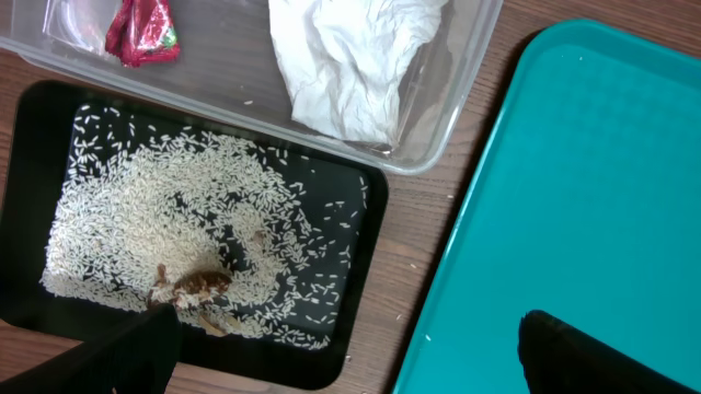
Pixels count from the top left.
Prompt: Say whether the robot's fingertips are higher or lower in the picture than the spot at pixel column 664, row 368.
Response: higher

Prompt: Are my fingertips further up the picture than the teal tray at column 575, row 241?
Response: no

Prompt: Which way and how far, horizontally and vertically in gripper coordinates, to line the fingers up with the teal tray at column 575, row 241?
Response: 197 millimetres right, 98 millimetres down

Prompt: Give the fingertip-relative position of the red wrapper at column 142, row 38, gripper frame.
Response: 154 millimetres left, 63 millimetres up, 215 millimetres forward

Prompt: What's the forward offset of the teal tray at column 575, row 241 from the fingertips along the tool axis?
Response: 191 millimetres

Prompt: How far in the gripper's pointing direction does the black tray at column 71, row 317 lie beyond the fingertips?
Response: 156 millimetres

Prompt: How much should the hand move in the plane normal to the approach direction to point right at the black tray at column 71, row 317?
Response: 241 millimetres left, 155 millimetres down

